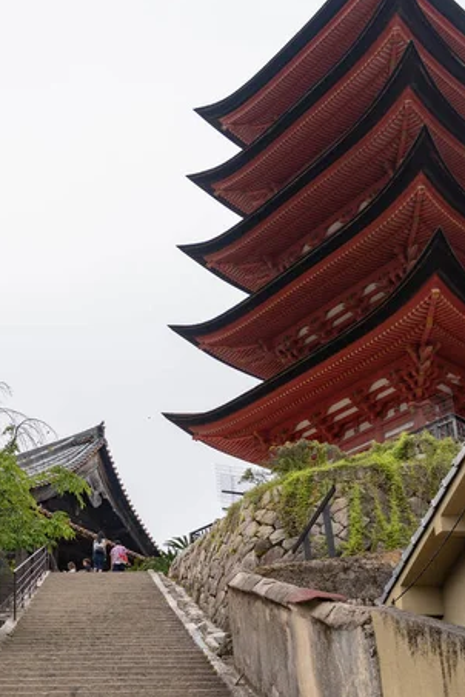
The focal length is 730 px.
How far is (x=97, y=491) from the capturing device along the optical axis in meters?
23.1

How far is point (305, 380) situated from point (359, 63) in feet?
25.4

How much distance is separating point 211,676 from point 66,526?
4.21m

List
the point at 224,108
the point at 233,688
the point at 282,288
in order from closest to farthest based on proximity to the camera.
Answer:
the point at 233,688 → the point at 282,288 → the point at 224,108

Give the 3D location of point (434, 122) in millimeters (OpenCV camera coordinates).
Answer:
(4280, -4770, 15738)

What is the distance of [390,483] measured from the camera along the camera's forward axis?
35.9 feet

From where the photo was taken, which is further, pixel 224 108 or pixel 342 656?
pixel 224 108

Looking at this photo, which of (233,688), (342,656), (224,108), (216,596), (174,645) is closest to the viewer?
(342,656)

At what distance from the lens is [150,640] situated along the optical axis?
35.6ft

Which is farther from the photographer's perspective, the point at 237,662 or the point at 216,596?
the point at 216,596

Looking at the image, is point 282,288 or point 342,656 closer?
point 342,656

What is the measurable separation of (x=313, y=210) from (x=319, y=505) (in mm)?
10202

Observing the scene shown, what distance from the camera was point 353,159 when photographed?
54.7ft

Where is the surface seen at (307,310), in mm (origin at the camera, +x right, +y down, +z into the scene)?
(1815, -926, 17811)

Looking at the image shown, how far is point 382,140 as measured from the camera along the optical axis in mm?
16164

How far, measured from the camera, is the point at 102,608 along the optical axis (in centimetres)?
1340

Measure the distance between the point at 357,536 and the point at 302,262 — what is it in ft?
24.1

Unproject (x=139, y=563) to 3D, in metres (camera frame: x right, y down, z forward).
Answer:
(-3.17, 7.34, 24.44)

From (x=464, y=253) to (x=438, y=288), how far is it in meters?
3.70

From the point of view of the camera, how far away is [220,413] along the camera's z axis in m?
17.9

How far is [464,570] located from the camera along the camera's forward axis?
586 centimetres

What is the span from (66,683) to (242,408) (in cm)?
967

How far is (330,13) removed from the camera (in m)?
19.7
